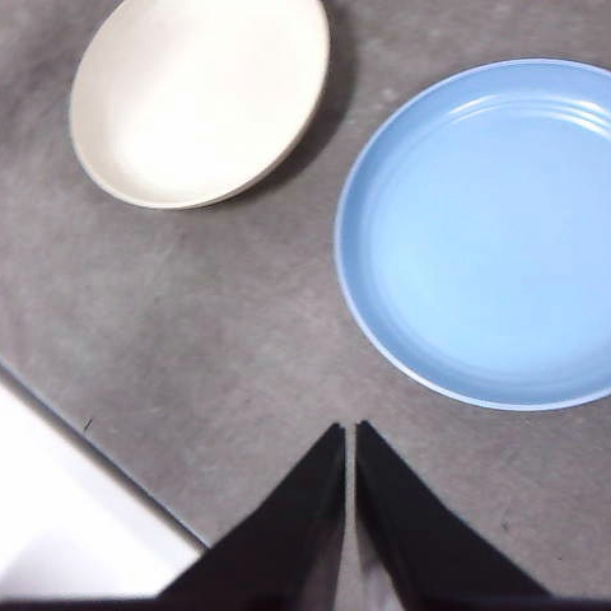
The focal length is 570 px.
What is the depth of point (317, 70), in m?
0.384
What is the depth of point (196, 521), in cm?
34.2
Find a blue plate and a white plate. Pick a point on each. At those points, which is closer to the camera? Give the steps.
Blue plate: at (531, 232), depth ≈ 32.5 cm
White plate: at (197, 92), depth ≈ 42.3 cm
Depths: 32.5 < 42.3
Answer: blue plate
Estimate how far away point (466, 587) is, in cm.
6.7
